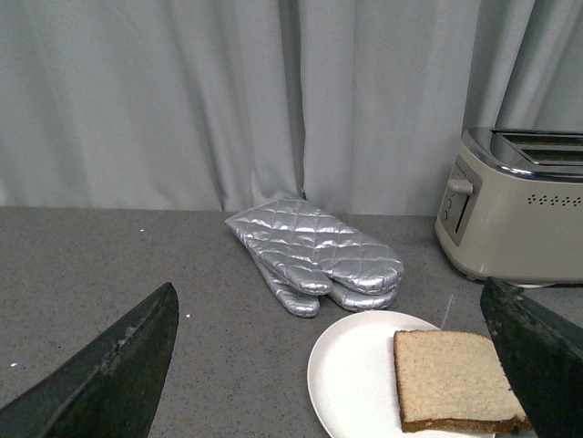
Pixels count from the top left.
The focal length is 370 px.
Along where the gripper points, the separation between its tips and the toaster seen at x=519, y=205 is 321 mm.
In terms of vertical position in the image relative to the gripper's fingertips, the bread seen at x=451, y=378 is further down.
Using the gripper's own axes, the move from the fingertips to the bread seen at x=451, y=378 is 159 mm to the right, 263 mm down and 169 mm forward.
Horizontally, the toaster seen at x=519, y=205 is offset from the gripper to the right.
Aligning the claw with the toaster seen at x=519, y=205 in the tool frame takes 275 mm to the right and 137 mm down.
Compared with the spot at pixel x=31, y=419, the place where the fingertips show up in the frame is higher.
